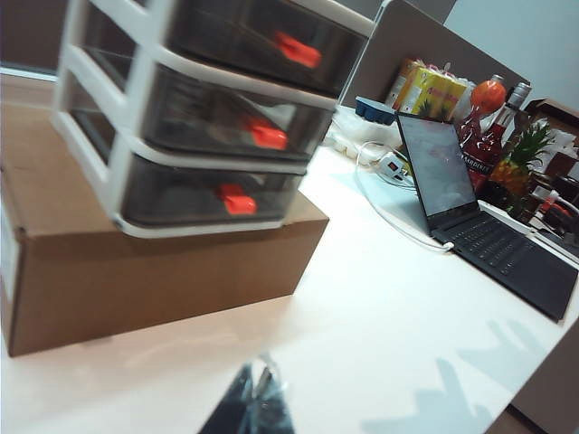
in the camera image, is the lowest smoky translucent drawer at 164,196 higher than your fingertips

yes

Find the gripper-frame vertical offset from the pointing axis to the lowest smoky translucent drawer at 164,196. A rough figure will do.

3 centimetres down

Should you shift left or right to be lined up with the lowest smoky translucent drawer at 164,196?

left

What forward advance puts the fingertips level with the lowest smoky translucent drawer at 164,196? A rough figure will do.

roughly 15 centimetres

